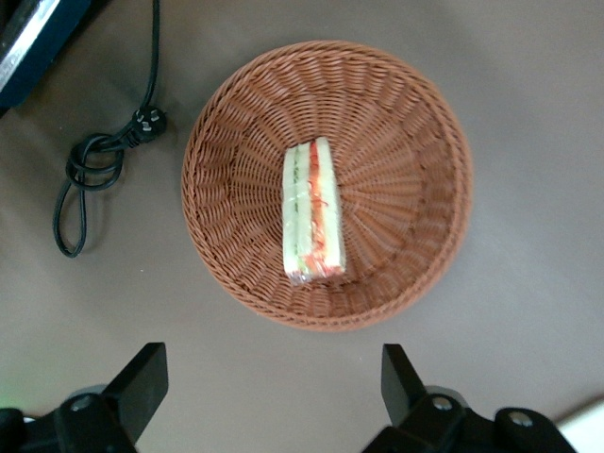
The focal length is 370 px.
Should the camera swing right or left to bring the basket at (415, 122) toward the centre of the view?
Right.
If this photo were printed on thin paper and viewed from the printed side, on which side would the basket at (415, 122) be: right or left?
Right.
